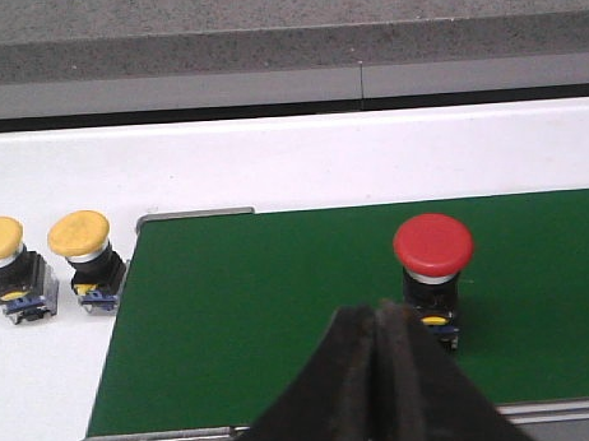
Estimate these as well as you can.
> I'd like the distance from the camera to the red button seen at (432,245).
11.9 in
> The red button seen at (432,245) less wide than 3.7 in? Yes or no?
Yes
